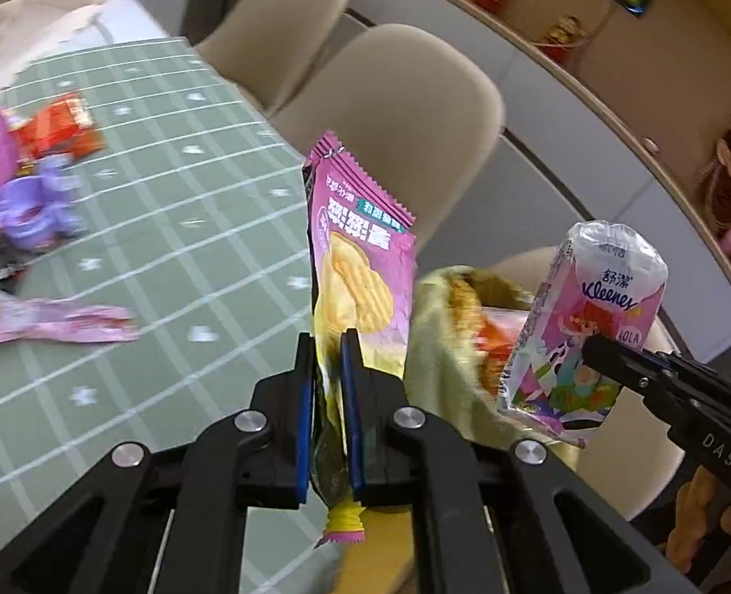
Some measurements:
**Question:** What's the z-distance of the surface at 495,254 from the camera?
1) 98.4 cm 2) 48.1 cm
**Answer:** 1)

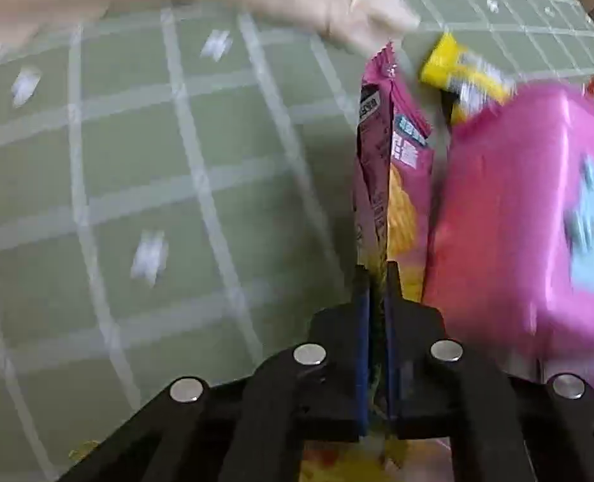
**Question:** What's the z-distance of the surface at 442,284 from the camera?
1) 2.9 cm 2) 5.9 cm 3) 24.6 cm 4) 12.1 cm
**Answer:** 4)

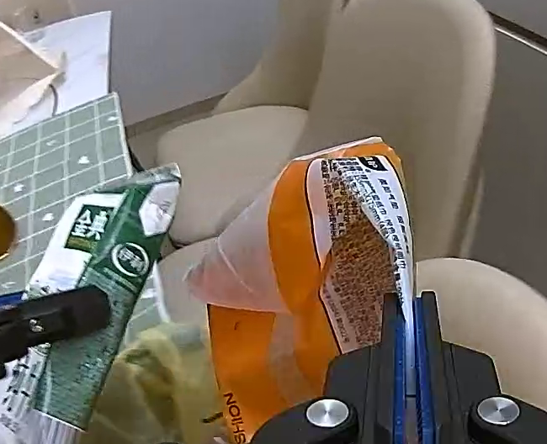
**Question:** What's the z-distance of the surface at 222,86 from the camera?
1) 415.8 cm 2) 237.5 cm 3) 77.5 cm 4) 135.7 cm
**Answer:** 2)

